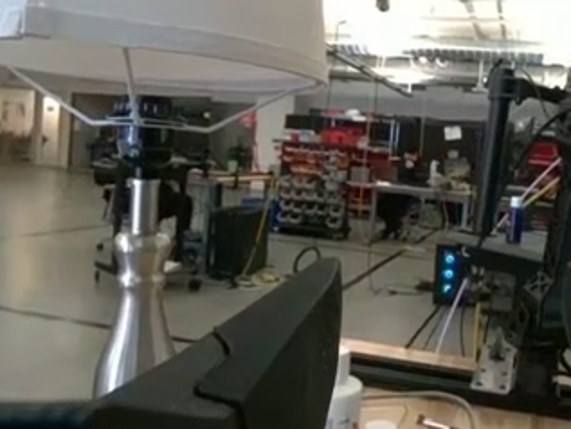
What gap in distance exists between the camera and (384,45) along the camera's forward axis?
5429 millimetres

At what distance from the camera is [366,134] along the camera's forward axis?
550.2 cm

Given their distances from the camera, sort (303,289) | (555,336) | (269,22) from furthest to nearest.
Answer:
(555,336)
(269,22)
(303,289)

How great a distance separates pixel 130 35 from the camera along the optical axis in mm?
349

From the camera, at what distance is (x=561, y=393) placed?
75.6 cm

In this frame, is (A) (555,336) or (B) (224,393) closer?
(B) (224,393)

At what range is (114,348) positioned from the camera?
47.6 cm

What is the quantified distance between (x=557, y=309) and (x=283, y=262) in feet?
14.133

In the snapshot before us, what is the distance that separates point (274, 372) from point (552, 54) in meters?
5.731

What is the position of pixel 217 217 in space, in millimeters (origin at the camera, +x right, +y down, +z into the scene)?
(-493, 13, 4648)

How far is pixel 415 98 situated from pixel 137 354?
207.92 inches

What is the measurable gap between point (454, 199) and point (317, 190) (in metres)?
1.321

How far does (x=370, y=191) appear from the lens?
5522 mm

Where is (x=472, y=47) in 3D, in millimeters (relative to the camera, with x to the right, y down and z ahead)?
(1760, -1576, 5216)

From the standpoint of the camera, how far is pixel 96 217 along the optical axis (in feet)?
19.897

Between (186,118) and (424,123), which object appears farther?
(424,123)

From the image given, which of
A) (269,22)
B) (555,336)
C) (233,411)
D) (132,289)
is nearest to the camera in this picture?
(233,411)

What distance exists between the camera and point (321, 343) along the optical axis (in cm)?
8.9

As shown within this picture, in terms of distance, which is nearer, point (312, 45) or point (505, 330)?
point (312, 45)

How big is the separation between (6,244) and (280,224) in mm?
2232

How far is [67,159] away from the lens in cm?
664.1

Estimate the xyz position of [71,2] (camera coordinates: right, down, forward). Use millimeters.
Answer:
(-116, -118, 344)

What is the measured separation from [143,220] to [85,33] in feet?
0.568
